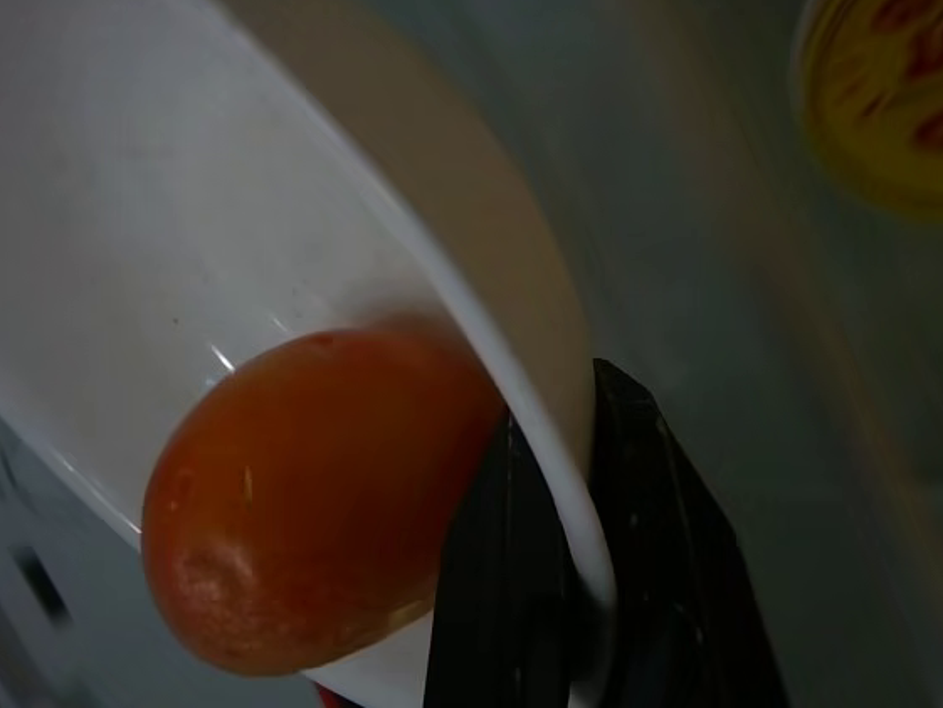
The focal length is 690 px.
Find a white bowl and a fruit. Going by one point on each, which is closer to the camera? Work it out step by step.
White bowl: at (227, 169), depth ≈ 13.7 cm
Fruit: at (306, 490), depth ≈ 9.4 cm
Comparison: 9.4 < 13.7
Answer: fruit
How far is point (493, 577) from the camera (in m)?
0.06
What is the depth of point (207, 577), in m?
0.09
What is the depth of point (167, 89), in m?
0.12
